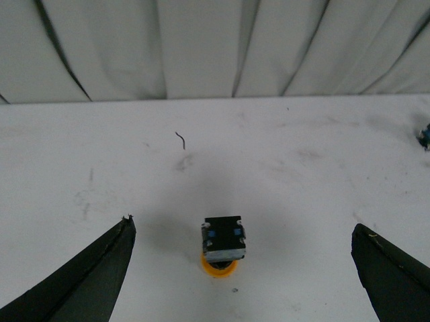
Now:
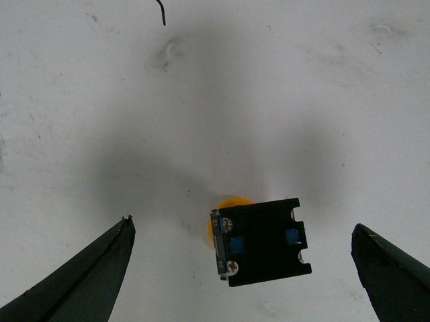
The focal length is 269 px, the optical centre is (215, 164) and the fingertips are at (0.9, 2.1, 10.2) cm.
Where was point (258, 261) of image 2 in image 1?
[221, 241]
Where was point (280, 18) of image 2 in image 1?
[247, 147]
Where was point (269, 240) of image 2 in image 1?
[226, 232]
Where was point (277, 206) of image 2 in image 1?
[230, 218]
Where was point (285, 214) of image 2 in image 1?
[234, 222]
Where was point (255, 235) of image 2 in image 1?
[220, 230]
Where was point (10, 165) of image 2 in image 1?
[90, 216]
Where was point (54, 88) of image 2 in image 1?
[121, 178]
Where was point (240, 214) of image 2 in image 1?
[214, 221]
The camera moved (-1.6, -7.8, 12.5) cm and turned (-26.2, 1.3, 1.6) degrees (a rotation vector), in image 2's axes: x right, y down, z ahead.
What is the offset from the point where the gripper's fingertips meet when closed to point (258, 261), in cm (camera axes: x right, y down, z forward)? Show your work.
Same point in image 1: (221, 241)
Lens distortion: small
Corrected for the turn = (221, 241) rotated by (26.2, -1.3, -1.6) degrees = (215, 115)
Disparity in y = 115 - 261 = -146 px
Pixels from centre = 115 - 164 = -49 px
Depth = (focal length * move down - pixels from centre * move ahead) / disparity = (269 * (-7.8) - (-49) * 12.5) / (-146) = (-2098.2 - (-612.5)) / (-146) = -1485.7 / (-146) = 10.2 cm
Right of the camera = (x - centre x) * depth / focal length = (258 - 215) * 10.2 / 269 = 1.6 cm
Down from the camera = (y - centre y) * depth / focal length = (261 - 164) * 10.2 / 269 = 3.7 cm
From the fingertips = (right, down, depth) - fingertips = (1.6, 3.7, 10.2) - (0.9, 2.1, 10.2) = (0.7, 1.6, 0.0) cm
Between the fingers? maybe
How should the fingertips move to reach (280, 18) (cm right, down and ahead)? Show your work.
Same point in image 1: (247, 147)
Lens distortion: small
Corrected for the turn = (247, 147) rotated by (26.2, -1.3, -1.6) degrees = (243, 9)
Disparity in x = 243 - 280 = -37 px
Pixels from centre = 243 - 215 = 28 px
Depth = (focal length * move right - pixels from centre * move ahead) / disparity = (269 * (-1.6) - 28 * 12.5) / (-37) = (-430.4 - 350) / (-37) = -780.4 / (-37) = 21.1 cm
Right of the camera ≈ 5.2 cm
Down from the camera ≈ -11.6 cm
From the fingertips = (right, down, depth) - fingertips = (5.2, -11.6, 21.1) - (0.9, 2.1, 10.2) = (4.3, -13.7, 10.9) cm
Between the fingers? no
